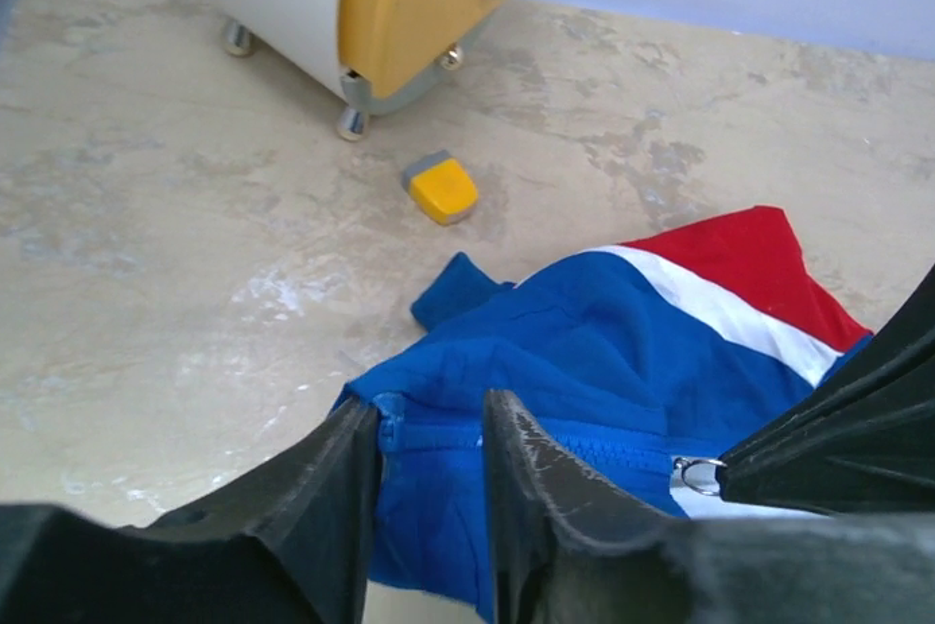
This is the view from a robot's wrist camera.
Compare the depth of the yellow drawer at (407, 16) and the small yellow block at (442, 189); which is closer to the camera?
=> yellow drawer
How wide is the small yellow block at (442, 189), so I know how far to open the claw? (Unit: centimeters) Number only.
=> 4.5
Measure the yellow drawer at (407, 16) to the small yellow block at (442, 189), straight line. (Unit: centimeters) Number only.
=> 13.8
